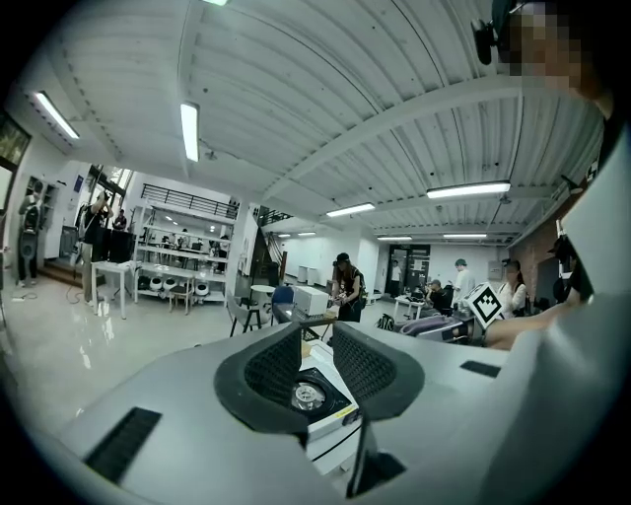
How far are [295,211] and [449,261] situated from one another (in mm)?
5656

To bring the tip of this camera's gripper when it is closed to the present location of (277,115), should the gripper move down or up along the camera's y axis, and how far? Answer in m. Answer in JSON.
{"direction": "up", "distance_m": 1.734}

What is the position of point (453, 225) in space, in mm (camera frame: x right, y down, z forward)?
(4295, -795, 3661)

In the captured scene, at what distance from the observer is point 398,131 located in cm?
142.7

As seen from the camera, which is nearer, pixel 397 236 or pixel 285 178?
pixel 285 178

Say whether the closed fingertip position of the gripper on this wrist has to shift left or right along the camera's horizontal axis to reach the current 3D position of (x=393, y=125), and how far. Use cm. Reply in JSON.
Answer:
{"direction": "right", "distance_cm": 80.5}

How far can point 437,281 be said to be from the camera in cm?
285.6

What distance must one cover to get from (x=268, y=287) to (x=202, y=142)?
114.98 inches

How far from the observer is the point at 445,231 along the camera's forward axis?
150.99 inches

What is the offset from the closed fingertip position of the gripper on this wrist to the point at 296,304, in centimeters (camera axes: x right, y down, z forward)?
(-26.7, 66.5, 181.4)

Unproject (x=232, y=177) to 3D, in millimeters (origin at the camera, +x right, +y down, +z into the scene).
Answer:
(-1989, -1762, 3082)

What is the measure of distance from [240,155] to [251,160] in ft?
0.79

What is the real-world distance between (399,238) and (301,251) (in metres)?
3.62

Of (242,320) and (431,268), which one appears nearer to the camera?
(242,320)

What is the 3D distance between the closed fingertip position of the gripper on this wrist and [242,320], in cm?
192.6

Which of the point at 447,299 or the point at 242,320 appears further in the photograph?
the point at 447,299

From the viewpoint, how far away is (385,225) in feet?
16.89

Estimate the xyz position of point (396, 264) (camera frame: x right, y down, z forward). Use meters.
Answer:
(3.021, 0.525, 5.142)

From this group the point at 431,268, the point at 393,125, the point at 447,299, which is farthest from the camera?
the point at 431,268

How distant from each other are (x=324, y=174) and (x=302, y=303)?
2366 millimetres

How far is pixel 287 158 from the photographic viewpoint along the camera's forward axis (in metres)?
2.34

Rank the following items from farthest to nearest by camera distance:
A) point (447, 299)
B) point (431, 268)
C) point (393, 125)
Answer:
point (431, 268) → point (447, 299) → point (393, 125)

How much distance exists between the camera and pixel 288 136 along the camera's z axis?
1827 millimetres

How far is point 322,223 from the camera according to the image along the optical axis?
5141 millimetres

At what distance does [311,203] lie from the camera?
168.27 inches

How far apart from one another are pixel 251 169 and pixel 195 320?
3081 mm

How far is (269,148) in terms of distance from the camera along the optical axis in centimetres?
210.6
